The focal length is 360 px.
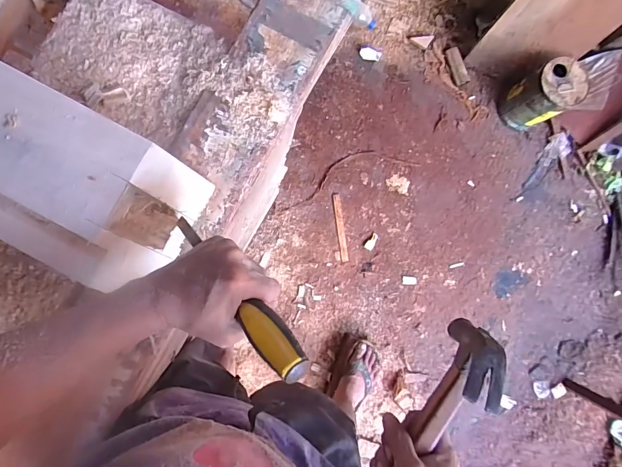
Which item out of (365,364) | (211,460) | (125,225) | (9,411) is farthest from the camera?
(365,364)

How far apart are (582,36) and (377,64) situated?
0.65 metres

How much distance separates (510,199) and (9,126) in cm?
155.8

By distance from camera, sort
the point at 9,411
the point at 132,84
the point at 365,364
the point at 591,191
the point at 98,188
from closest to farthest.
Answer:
the point at 9,411
the point at 98,188
the point at 132,84
the point at 365,364
the point at 591,191

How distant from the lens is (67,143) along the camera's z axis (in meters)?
0.37

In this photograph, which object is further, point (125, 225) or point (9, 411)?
point (125, 225)

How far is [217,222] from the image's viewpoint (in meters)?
0.47

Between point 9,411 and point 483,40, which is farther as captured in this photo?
point 483,40

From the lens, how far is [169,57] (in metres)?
0.50

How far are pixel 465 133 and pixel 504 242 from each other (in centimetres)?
44.2

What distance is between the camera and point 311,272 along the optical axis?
1.31 metres

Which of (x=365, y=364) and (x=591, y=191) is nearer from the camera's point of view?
(x=365, y=364)

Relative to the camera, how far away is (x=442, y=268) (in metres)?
1.39

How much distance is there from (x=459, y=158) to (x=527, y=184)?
291mm

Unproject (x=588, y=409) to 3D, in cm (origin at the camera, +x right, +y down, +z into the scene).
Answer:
(98.7, 62.9, 142.3)

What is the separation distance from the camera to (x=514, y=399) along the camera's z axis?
141.7 centimetres

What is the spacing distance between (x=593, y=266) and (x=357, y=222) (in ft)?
3.15

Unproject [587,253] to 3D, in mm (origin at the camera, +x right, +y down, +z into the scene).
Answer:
(1075, 76, 1555)

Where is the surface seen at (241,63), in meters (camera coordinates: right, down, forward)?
(-0.096, -0.231, 0.486)

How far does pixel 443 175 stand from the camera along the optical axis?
1444mm

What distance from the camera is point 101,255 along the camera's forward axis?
382 millimetres

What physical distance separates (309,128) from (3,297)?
113.1cm

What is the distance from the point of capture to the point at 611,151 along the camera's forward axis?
1.58 m
